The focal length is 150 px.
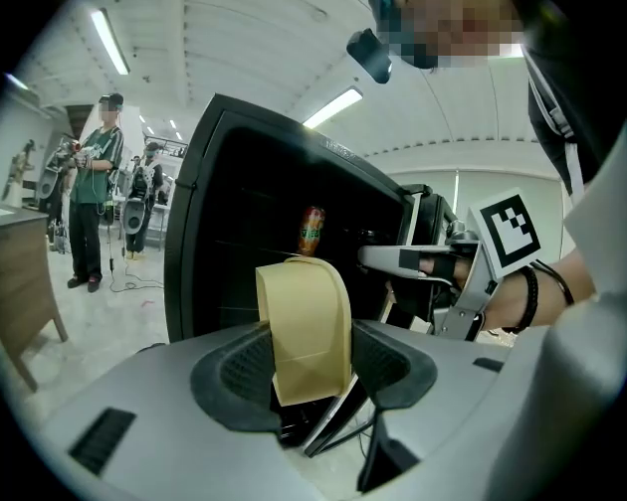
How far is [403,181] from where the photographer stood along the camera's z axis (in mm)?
2692

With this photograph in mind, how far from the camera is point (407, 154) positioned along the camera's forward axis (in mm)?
2426

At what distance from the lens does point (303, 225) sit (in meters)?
0.380

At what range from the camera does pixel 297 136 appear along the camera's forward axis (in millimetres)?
166

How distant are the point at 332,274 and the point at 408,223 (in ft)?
0.910

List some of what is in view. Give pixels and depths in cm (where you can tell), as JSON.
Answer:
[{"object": "dark fridge", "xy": [245, 194]}, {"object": "container", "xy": [307, 323], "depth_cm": 8.0}, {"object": "person", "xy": [97, 194]}]

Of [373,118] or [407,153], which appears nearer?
[373,118]

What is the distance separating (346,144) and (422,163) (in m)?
1.633

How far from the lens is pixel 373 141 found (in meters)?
2.501

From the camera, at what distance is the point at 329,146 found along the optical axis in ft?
0.614

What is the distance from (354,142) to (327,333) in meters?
3.637

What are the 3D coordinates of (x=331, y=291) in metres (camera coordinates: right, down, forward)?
(0.011, 0.024, 0.086)

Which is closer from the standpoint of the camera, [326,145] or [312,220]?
[326,145]

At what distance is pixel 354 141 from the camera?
2695 mm

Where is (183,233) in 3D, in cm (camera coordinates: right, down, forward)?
(-14.1, -1.9, 13.3)

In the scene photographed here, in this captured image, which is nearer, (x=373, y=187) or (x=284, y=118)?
(x=284, y=118)

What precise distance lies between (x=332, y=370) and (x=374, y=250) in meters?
0.131

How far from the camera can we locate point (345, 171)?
21.2 cm
